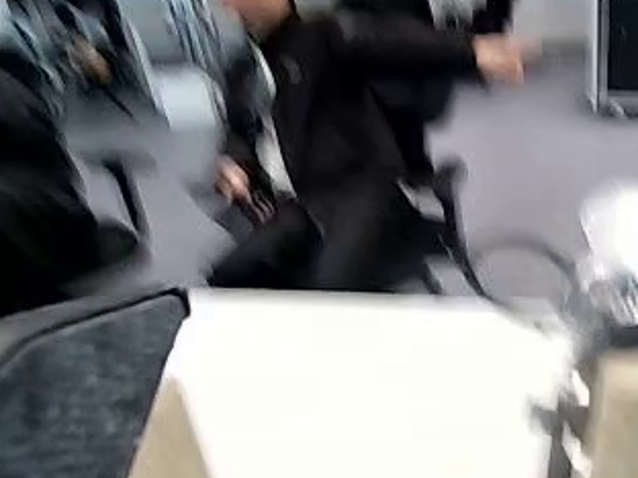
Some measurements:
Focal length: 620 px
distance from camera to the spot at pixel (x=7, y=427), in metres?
0.067 metres
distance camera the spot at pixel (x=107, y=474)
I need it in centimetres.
8.1 centimetres
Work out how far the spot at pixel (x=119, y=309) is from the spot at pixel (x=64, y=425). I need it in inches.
0.6 inches
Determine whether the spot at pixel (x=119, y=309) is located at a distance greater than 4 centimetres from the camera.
yep
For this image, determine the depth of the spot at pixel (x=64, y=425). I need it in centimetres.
7.4 centimetres
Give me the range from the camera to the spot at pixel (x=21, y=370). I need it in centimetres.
6.9 centimetres
